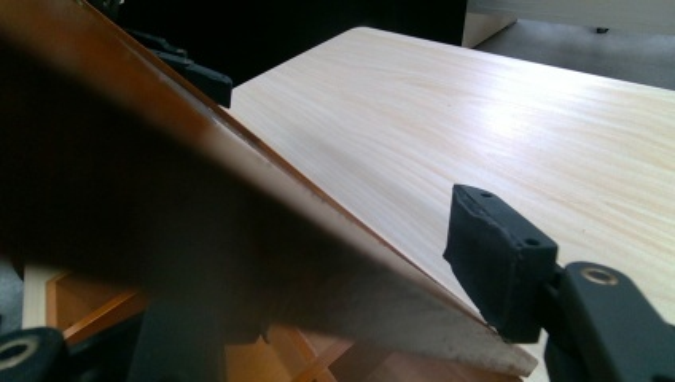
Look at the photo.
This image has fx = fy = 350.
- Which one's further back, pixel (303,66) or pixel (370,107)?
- pixel (303,66)
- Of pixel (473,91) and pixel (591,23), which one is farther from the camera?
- pixel (591,23)
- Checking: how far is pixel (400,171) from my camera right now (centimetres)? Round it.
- 34 cm
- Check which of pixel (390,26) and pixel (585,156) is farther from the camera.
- pixel (390,26)
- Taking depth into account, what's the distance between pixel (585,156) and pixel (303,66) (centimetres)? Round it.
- 43 cm
